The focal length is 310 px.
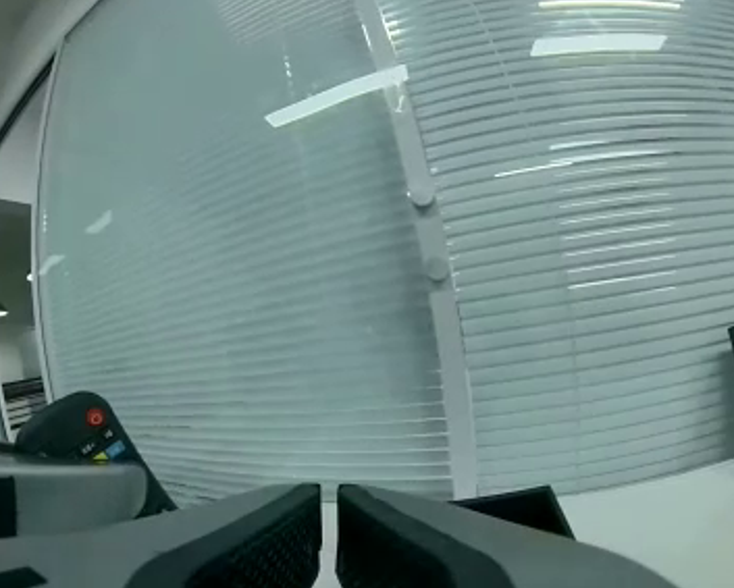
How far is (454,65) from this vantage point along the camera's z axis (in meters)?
0.442

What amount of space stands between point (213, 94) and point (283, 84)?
170 mm

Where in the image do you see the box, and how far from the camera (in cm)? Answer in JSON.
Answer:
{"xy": [516, 508], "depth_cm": 19.6}

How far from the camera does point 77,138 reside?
704mm

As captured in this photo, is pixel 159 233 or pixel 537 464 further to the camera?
pixel 159 233

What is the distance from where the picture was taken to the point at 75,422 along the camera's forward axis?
0.093 metres

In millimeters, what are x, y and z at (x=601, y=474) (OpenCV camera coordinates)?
(347, 245, 358)

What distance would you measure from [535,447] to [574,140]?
1.428ft

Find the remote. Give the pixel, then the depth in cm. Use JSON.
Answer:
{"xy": [88, 431], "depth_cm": 9.6}

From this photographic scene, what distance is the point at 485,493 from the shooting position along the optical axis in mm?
396

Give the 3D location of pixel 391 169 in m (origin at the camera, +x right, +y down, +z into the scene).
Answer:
(0.038, -0.184, 0.458)

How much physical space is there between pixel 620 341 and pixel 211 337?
651 mm

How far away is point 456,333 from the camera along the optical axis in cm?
39.5

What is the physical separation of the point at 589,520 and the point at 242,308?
23.86 inches

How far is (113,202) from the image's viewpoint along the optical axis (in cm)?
62.5

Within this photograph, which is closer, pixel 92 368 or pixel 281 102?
pixel 281 102

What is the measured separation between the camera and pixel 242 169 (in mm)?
526

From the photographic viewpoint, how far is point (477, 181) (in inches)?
16.95
